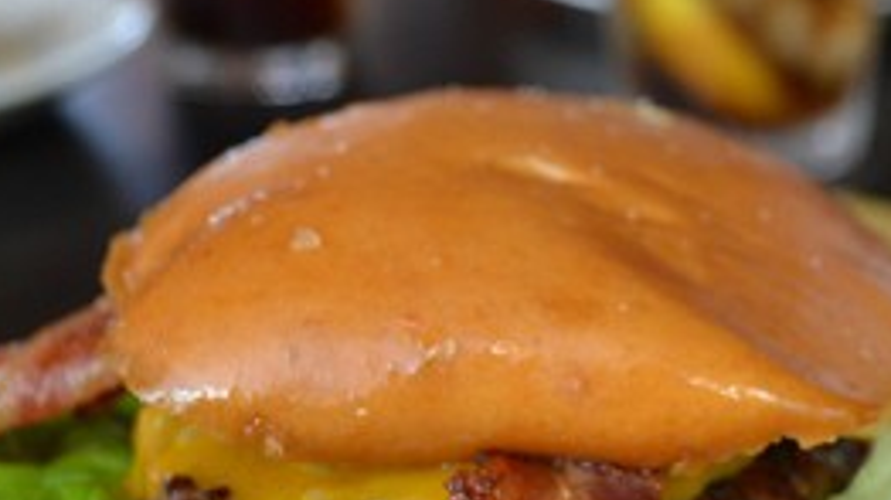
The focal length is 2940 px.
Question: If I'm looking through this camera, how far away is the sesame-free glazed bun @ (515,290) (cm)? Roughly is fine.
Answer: 40 centimetres

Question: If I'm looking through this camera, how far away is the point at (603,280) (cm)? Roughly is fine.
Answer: 41 centimetres

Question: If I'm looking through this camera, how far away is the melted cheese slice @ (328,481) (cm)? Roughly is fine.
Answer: 42 centimetres

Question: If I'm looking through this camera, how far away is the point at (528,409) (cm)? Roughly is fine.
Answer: 40 centimetres

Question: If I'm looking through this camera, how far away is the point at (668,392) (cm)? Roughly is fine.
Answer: 40 centimetres

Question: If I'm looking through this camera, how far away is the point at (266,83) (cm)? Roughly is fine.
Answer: 76 centimetres

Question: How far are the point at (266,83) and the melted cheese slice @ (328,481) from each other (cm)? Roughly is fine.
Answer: 36 centimetres

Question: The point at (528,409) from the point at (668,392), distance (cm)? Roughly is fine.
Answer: 2 centimetres

